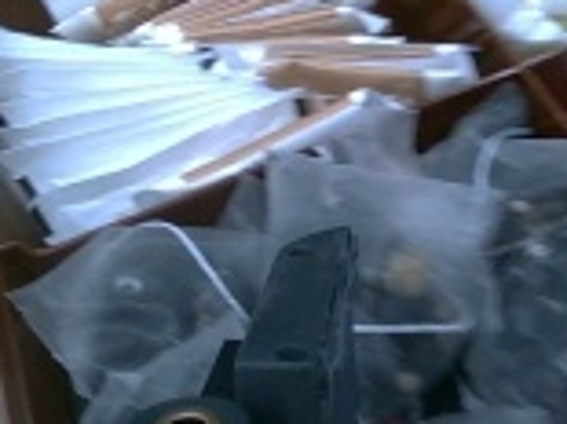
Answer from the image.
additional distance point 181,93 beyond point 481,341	1.8 in
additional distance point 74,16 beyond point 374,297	3.2 in
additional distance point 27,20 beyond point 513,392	4.4 in
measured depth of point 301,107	7.6 in
